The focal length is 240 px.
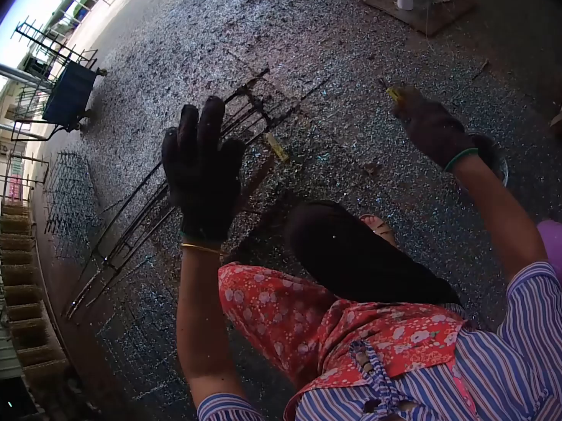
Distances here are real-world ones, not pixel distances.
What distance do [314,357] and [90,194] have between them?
179.1 cm

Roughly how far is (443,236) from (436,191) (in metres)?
0.156

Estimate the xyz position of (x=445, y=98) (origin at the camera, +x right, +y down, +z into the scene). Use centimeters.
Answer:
(62.2, -44.4, 66.8)

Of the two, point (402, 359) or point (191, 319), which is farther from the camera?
point (191, 319)

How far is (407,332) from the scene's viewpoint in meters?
0.210

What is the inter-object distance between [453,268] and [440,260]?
6.4cm

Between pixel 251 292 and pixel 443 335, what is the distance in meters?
0.344

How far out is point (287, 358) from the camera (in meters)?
0.371

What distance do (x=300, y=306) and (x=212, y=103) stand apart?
0.394 meters

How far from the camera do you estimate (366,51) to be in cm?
78.3

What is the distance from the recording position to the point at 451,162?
0.233 metres

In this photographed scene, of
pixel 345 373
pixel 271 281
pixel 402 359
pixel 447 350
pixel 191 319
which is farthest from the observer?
pixel 271 281

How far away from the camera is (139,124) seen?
1.223 m

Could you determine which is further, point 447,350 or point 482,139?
point 482,139

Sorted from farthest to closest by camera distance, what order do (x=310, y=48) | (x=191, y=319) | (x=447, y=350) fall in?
(x=310, y=48), (x=191, y=319), (x=447, y=350)

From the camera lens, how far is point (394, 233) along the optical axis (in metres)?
0.705

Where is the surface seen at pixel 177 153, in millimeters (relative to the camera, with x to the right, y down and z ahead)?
(-122, -66, 251)

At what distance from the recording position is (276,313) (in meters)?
0.411

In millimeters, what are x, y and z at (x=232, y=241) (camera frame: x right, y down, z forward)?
(-190, 119, 900)

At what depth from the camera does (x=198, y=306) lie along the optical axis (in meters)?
0.264

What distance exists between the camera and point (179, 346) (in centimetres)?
25.4

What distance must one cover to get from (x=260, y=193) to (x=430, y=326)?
2.453 ft

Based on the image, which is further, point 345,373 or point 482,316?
point 482,316
